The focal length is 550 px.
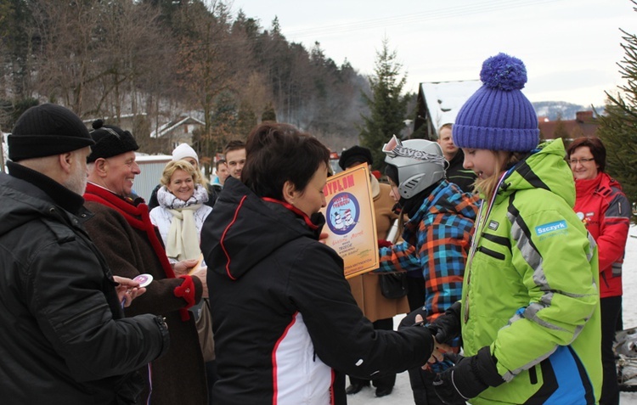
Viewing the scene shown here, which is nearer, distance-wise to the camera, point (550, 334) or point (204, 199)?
point (550, 334)

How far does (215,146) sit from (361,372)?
123ft

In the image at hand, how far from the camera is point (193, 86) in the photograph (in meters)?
33.5

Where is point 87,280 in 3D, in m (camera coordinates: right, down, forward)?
(-0.83, 0.28, 1.99)

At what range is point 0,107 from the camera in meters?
20.1

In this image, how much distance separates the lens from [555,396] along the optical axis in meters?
2.11

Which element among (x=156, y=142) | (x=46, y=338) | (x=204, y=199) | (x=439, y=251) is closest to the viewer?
(x=46, y=338)

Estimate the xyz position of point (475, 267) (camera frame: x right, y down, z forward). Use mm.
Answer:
(641, 267, 2264)

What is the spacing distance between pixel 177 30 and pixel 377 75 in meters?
32.0

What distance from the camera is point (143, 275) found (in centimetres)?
271

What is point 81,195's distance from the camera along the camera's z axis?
229cm

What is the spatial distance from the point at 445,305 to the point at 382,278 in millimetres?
2138

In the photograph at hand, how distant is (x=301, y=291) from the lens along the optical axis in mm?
1966

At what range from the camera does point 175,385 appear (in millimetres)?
3109

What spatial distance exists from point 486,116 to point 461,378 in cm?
106

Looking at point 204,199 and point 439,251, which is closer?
point 439,251

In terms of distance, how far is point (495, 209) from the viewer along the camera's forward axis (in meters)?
2.24

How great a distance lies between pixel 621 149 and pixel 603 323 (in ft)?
7.19

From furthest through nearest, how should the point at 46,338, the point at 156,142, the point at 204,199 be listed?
the point at 156,142 > the point at 204,199 > the point at 46,338

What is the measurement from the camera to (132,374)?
7.79ft

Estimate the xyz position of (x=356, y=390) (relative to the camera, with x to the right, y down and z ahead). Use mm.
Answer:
(372, 1848, 5449)

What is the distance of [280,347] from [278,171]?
0.66m
